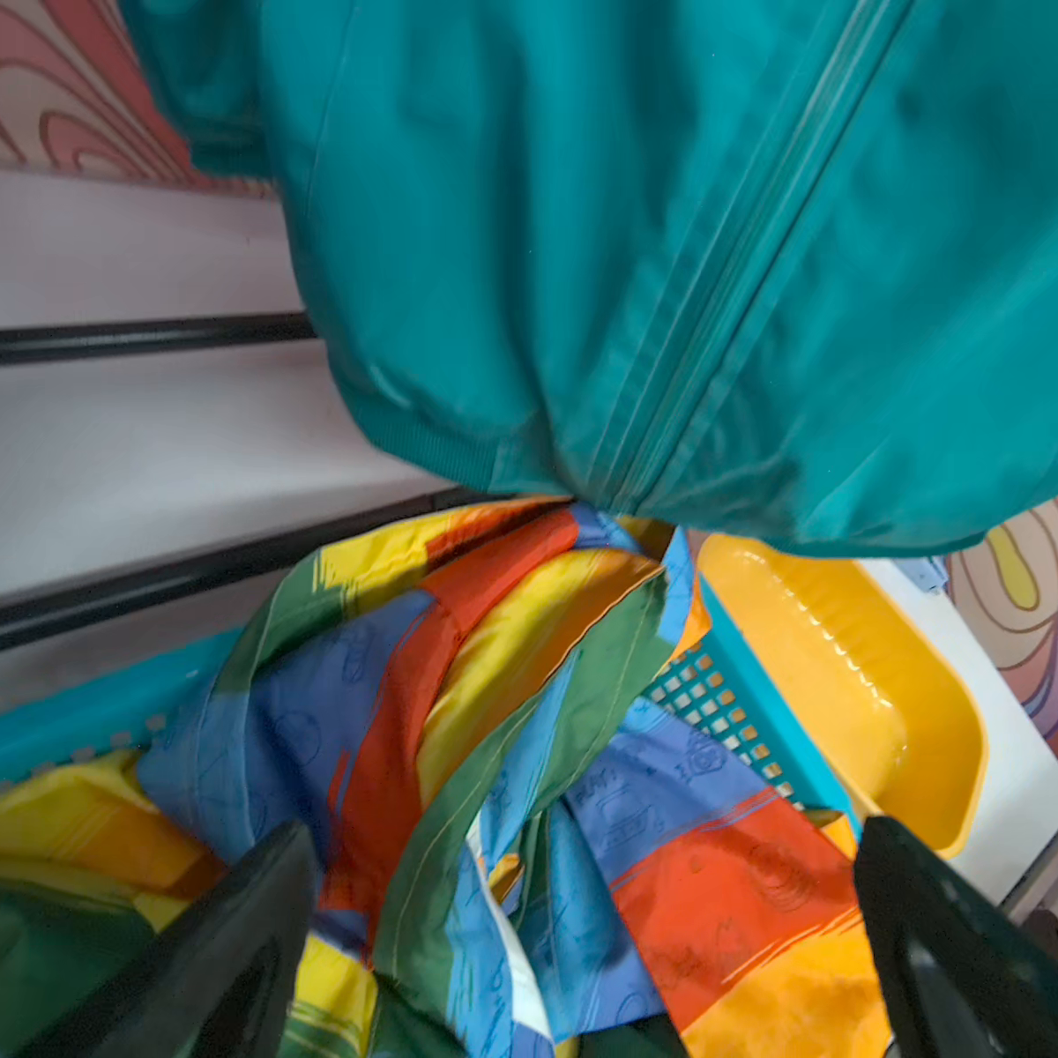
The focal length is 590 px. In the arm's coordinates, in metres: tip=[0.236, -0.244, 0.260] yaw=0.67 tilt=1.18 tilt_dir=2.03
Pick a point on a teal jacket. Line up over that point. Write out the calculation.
Teal jacket: at (801, 273)
Going straight down, the gripper lands at: (420, 926)
Gap right in the picture ~ 0.040 m
Gap up in the picture ~ 0.120 m
Picture right, in the arm's axes = (cos(yaw), sin(yaw)) = (cos(0.67), sin(0.67)) = (0.784, 0.621)
Picture up, in the arm's axes = (-sin(yaw), cos(yaw)) = (-0.621, 0.784)
Move = gap right * picture right + gap up * picture up = 0.040 * (0.784, 0.621) + 0.120 * (-0.621, 0.784) = (-0.043, 0.119) m
Target = tip + move = (0.236, -0.244) + (-0.043, 0.119) = (0.193, -0.125) m
Length of the move = sqrt((-0.043)**2 + 0.119**2) = 0.127 m
Lined up before moving (within 0.02 m)? 0.127 >= 0.02, so no
